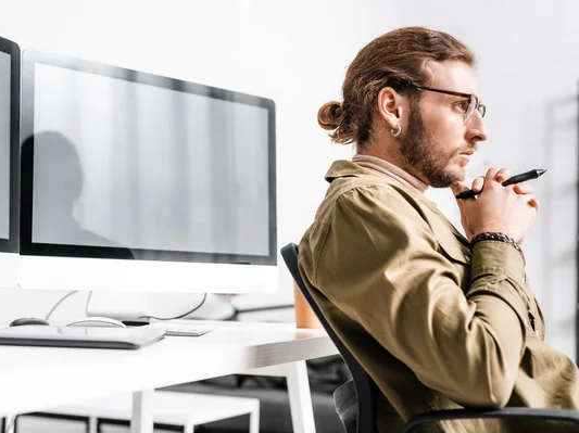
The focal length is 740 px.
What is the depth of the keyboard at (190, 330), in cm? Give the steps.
Edge pixels: (163, 328), (212, 330)
Actual size ≈ 8.1 cm
Size in the image = sqrt((212 - 163)^2 + (330 - 328)^2) = 49 px
Distance = focal length * actual size / size in the image = 740 * 8.1 / 49 = 122.3 cm
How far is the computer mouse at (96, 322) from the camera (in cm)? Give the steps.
Edge pixels: (67, 323), (126, 325)
Actual size ≈ 10.3 cm
Size in the image = sqrt((126 - 67)^2 + (325 - 323)^2) = 59 px
Distance = focal length * actual size / size in the image = 740 * 10.3 / 59 = 129.2 cm
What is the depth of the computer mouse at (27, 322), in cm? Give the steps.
Edge pixels: (9, 323), (48, 322)
Actual size ≈ 6.6 cm
Size in the image = sqrt((48 - 9)^2 + (323 - 322)^2) = 39 px
Distance = focal length * actual size / size in the image = 740 * 6.6 / 39 = 125.2 cm
